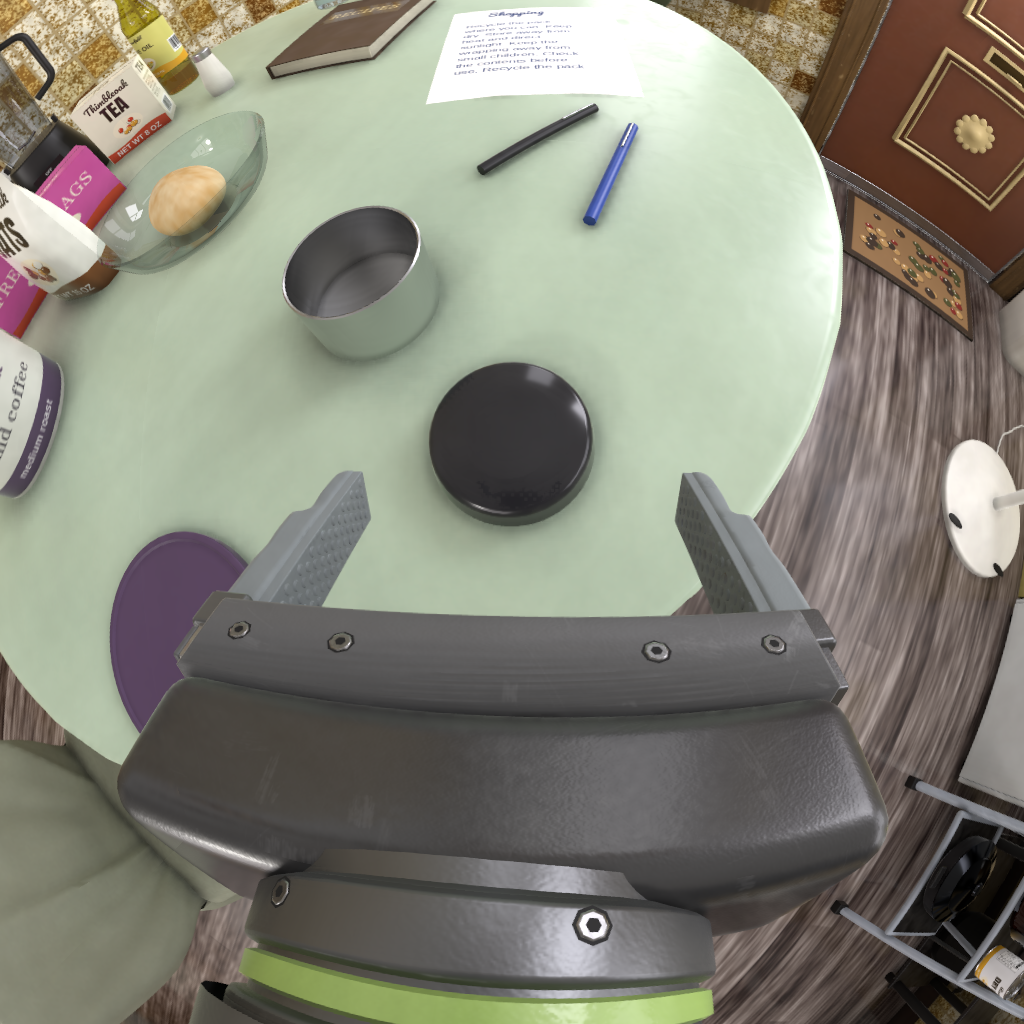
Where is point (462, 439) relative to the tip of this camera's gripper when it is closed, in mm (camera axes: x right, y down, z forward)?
(-29, -32, 79)

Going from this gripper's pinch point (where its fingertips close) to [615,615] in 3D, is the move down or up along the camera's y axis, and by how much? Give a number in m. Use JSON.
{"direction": "down", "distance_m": 0.061}

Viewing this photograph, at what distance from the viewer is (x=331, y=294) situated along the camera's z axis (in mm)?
293

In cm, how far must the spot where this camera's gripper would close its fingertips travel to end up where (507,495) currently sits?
7.6

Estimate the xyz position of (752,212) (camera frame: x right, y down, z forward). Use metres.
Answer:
(0.186, -0.232, 0.283)

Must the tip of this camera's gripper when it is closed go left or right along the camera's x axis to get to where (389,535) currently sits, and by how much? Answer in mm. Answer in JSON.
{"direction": "left", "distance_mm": 73}

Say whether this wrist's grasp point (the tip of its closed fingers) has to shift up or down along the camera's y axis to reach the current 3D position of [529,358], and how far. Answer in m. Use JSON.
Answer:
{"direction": "up", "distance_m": 0.086}

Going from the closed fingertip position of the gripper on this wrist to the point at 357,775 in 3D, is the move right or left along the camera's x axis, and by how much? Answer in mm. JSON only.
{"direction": "left", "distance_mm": 22}

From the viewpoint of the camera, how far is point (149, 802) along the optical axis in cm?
4.2

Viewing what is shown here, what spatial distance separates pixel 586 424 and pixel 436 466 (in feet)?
0.270

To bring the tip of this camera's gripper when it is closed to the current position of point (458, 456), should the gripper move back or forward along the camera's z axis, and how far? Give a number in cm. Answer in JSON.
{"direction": "forward", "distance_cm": 8.0}

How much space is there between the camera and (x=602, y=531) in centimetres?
25.3

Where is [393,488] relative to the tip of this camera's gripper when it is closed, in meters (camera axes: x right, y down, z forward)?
(-0.071, -0.008, 0.104)

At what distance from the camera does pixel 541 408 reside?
0.791 ft

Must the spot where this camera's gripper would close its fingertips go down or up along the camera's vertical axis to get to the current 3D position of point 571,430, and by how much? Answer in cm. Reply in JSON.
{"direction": "up", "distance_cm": 3.6}

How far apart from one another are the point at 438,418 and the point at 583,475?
0.275 ft

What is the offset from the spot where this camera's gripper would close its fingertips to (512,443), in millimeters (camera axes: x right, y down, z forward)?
(-3, -29, 75)

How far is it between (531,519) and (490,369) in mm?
86

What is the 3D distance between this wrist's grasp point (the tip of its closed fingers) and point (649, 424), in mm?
131

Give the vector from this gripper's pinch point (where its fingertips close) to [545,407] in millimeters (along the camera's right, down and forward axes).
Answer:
(14, -49, 78)
